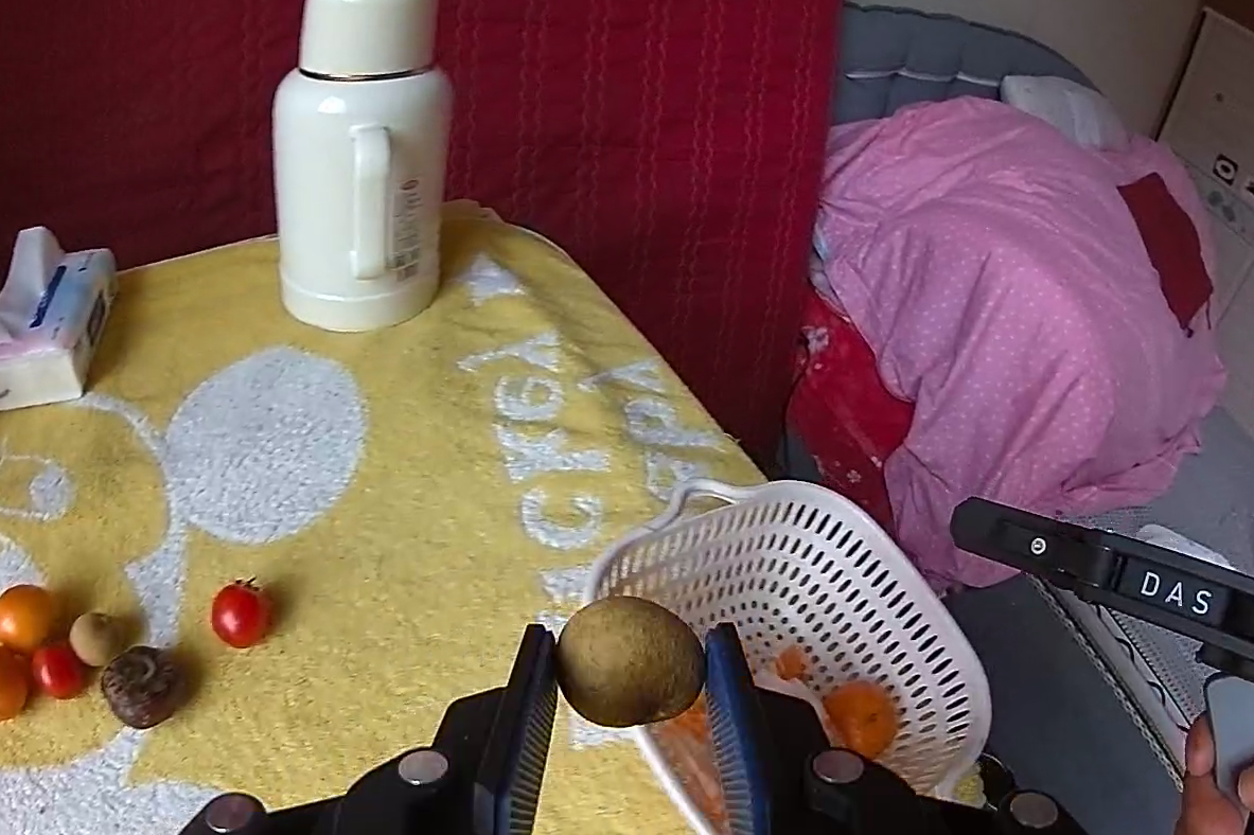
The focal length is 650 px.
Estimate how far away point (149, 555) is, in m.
0.282
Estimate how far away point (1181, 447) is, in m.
1.247
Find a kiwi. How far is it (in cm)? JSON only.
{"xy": [630, 660], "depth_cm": 11.7}
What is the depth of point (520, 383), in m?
0.431
